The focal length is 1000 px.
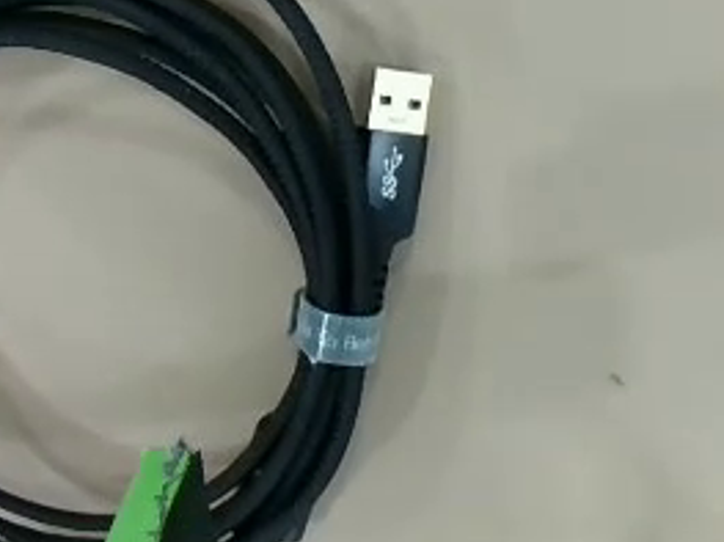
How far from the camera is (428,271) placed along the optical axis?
0.214m

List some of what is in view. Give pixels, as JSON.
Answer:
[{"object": "pale tie band", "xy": [337, 331]}]

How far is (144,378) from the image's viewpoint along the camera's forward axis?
233 mm

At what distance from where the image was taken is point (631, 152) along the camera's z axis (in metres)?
0.199

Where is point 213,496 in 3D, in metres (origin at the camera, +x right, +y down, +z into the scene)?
(-0.035, 0.052, 0.224)

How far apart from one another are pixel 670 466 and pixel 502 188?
76 millimetres

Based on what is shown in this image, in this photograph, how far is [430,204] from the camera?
0.686ft

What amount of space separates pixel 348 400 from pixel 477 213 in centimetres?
4.7

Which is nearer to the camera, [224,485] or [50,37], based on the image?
[50,37]

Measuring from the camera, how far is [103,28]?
19.9 cm

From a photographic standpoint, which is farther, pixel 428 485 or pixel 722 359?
pixel 428 485

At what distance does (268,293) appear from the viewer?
22.1cm

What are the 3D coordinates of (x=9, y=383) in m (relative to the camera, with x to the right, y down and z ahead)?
(-0.089, 0.029, 0.240)

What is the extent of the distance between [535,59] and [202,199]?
78mm

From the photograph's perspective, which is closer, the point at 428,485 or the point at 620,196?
the point at 620,196

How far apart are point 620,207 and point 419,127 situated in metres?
0.045

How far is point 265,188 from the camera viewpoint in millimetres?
199

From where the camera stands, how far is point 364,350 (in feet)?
0.651
